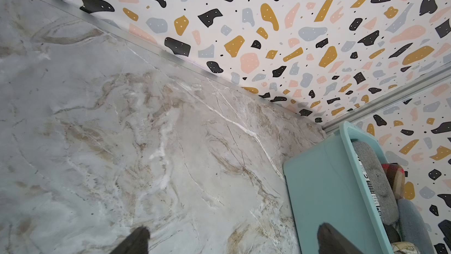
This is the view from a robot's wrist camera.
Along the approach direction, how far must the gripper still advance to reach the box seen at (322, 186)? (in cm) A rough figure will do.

roughly 22 cm

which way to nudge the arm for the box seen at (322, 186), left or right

right

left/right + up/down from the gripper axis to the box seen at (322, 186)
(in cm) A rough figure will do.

18 cm to the right; 17 cm down

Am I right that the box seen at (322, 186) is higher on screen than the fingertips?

yes

